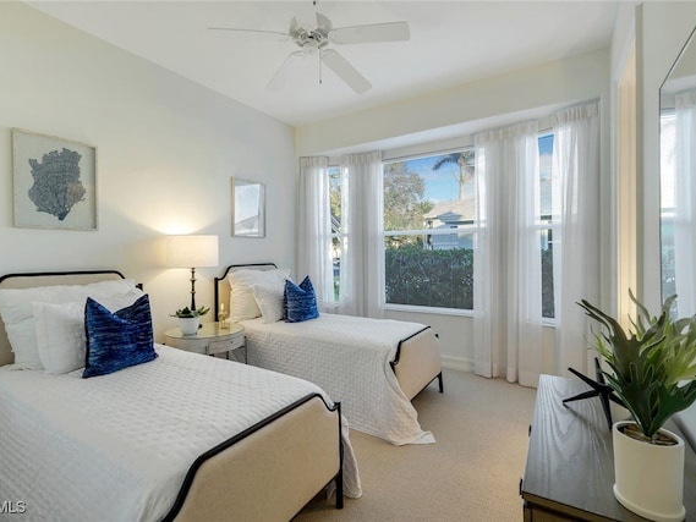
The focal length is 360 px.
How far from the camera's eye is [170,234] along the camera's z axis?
10.0ft

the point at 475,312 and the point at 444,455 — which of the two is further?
the point at 475,312

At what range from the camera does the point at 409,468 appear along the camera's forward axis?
216cm

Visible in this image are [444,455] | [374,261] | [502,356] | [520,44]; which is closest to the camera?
[444,455]

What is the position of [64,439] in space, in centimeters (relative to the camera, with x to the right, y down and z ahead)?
(-105, 66, 129)

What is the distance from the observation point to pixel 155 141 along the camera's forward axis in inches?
115

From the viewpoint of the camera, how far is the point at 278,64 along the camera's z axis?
2978mm

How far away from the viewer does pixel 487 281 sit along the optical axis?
3634mm

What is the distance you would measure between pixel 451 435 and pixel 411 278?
6.68 feet

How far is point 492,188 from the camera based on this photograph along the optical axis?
359cm

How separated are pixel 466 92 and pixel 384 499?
132 inches

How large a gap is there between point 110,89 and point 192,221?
3.83ft

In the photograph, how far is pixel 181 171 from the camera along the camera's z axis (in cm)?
315

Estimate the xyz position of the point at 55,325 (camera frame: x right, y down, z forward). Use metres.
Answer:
(-1.52, 0.34, 1.82)

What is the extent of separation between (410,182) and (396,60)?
5.04ft

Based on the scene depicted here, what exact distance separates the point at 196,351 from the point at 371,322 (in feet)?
4.82

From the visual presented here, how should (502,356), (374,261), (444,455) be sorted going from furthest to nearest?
(374,261), (502,356), (444,455)

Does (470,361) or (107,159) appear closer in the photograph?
(107,159)

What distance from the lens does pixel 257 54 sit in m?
2.80

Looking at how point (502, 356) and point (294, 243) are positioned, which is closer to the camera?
point (502, 356)

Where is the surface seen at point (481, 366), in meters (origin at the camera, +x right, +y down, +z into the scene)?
(1.33, 1.05, 3.68)

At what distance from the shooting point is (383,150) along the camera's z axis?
432cm

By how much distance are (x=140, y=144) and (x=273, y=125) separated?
1.72 metres
